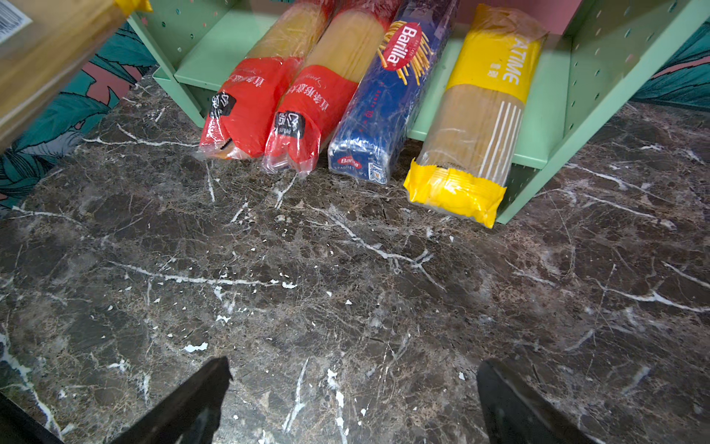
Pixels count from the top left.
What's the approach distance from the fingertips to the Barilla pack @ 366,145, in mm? 159 mm
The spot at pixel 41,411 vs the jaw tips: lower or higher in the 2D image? Lower
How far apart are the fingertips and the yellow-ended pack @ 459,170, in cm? 16.7 cm
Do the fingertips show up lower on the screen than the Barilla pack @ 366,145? Yes
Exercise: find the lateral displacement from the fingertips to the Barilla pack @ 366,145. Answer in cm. Right by 1.5 cm
